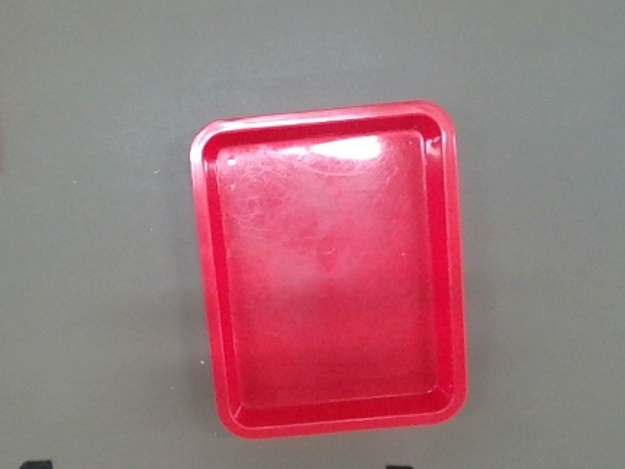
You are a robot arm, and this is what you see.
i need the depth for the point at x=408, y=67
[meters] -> 0.593 m.
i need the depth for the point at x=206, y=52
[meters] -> 0.578 m.
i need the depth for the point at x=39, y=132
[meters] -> 0.571 m.
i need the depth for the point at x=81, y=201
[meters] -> 0.579 m.
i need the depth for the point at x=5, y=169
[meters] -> 0.571 m.
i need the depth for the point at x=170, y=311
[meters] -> 0.594 m.
